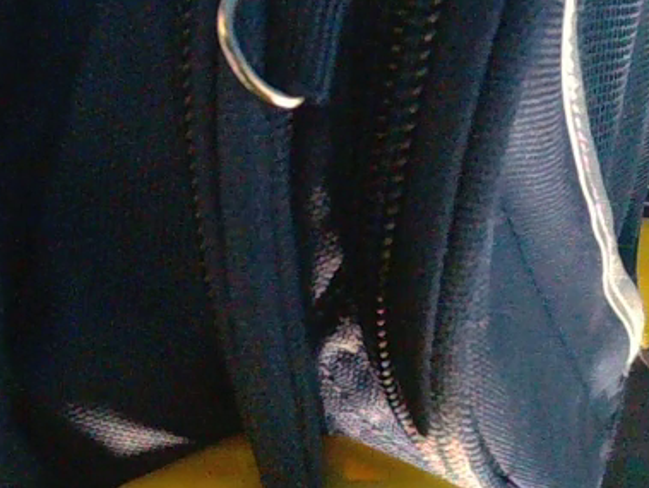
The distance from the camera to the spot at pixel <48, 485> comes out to 0.090 m.
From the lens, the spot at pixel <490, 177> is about 0.075 m away.
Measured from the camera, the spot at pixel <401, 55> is 0.070 m away.
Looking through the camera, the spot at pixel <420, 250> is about 0.076 m away.
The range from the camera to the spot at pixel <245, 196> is 0.067 m.
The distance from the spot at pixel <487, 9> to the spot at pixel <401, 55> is 0.010 m.
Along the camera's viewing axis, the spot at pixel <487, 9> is 0.068 m out.
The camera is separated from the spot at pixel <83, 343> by 0.084 m.
